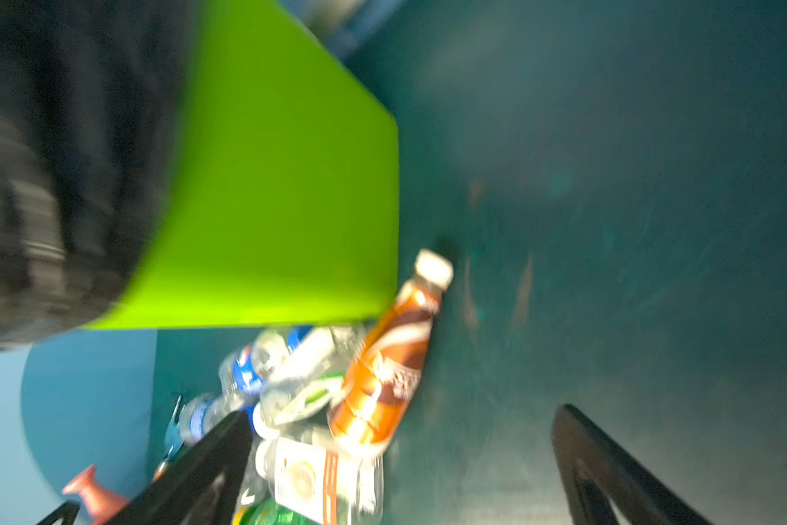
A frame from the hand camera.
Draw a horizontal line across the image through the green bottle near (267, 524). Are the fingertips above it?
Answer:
Yep
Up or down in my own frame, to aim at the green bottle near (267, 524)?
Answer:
Down
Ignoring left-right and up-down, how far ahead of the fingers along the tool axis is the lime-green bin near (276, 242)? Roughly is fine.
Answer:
About 13 centimetres
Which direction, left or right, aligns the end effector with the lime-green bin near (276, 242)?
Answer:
Left
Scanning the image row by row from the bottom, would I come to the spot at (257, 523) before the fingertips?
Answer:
Yep
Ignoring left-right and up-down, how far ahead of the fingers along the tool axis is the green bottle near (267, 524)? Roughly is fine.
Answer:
About 9 centimetres
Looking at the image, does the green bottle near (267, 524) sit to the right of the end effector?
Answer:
Nope
